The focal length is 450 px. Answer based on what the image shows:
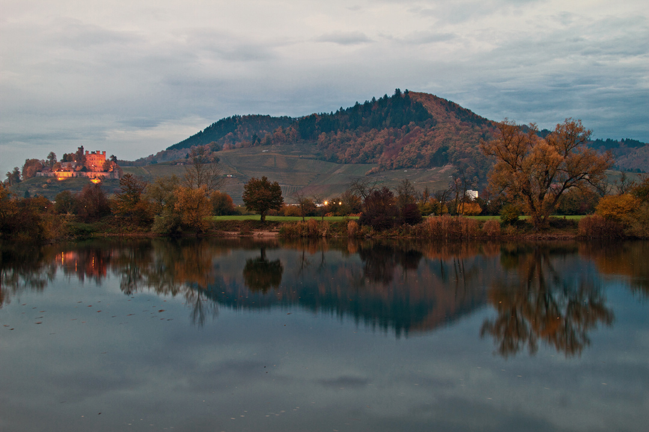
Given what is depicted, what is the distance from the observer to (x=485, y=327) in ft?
42.9

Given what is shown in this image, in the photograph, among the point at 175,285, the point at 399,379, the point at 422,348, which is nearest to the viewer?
the point at 399,379

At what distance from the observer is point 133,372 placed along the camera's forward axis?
10.0 meters

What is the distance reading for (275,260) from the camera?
28.8m

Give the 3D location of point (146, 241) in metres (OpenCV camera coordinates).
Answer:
(-17.50, 2.52, 43.94)

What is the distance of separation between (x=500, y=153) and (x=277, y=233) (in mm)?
24783

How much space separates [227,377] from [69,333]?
6.43 metres

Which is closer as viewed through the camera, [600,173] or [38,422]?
[38,422]

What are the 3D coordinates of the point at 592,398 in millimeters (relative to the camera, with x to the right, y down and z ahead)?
(5142, 3515, 8562)

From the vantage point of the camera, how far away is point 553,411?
8078 millimetres

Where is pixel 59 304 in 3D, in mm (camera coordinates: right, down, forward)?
(-9854, 3300, 16594)

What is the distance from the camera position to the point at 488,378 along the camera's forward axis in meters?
9.45

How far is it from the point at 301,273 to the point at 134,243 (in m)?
24.1

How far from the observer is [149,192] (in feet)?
171

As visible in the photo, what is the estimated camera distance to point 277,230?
5116cm

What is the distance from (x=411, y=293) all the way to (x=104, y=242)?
34457 mm

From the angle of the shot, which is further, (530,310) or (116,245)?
(116,245)

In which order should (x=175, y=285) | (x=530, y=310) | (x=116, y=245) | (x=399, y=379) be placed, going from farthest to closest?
(x=116, y=245) > (x=175, y=285) > (x=530, y=310) > (x=399, y=379)

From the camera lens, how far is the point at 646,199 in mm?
39656

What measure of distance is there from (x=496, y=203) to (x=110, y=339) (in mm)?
49008

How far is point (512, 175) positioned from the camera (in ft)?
135

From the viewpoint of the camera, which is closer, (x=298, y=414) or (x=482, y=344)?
(x=298, y=414)

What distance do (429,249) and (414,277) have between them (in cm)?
1317
